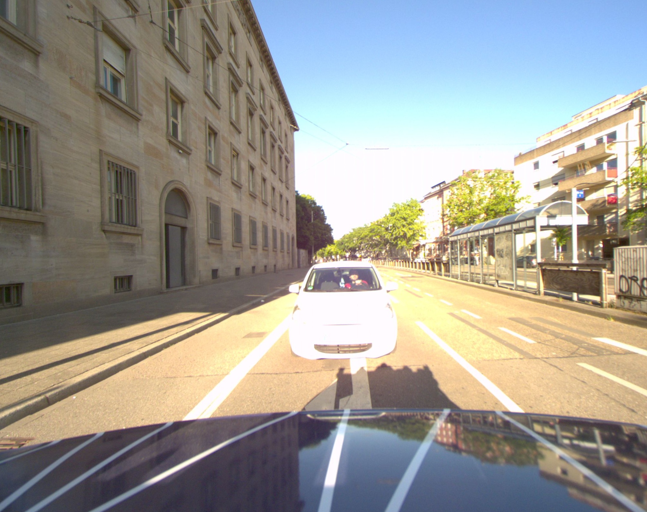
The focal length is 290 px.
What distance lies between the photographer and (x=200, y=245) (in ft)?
50.2

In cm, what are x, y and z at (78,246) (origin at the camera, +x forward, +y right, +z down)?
(874, -668, -26)

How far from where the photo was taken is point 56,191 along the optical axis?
8201 millimetres

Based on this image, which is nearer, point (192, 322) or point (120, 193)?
point (192, 322)

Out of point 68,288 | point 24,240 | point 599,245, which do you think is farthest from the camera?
point 599,245

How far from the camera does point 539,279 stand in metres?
8.86

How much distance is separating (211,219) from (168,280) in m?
4.50

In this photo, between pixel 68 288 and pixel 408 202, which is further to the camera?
pixel 408 202

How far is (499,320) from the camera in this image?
22.5 feet

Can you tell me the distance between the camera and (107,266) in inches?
382

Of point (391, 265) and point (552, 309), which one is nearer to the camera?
point (552, 309)

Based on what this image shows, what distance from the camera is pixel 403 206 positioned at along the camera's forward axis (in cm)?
6472

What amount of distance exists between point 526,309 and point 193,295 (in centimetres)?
1241

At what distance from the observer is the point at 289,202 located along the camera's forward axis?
123ft

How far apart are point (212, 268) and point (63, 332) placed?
971cm

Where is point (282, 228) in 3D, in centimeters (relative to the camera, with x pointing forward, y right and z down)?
(3342, -440, -298)

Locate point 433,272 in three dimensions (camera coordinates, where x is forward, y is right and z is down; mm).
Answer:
(24132, 9313, 1402)

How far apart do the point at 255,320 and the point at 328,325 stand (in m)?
4.95

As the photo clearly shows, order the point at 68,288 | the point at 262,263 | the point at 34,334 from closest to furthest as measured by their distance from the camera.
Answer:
the point at 34,334
the point at 68,288
the point at 262,263

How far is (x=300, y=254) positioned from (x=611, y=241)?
41.3 meters

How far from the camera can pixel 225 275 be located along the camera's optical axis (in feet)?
59.5

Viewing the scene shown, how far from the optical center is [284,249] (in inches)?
1340

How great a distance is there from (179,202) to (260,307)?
6874 mm
